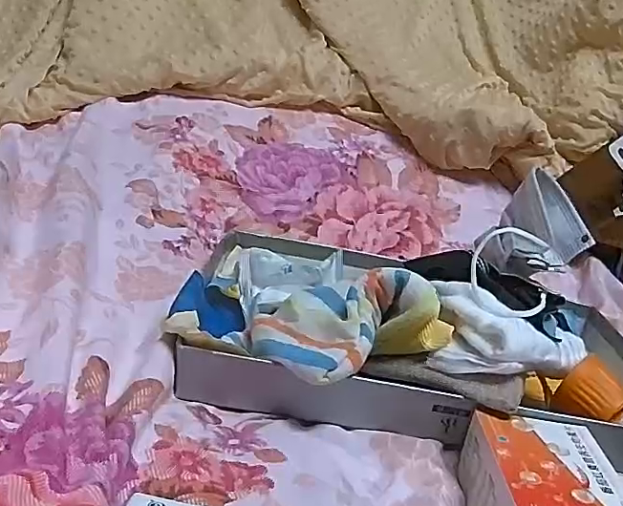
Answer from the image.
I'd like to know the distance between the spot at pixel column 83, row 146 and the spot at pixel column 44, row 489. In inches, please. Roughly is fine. 19 in
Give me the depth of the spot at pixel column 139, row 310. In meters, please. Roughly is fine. 0.49 m
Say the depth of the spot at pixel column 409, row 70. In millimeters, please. 859 mm
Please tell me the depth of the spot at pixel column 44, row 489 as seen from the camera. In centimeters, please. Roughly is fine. 24 cm
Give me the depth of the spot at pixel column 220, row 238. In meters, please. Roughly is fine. 0.66 m
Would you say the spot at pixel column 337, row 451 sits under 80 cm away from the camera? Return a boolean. True
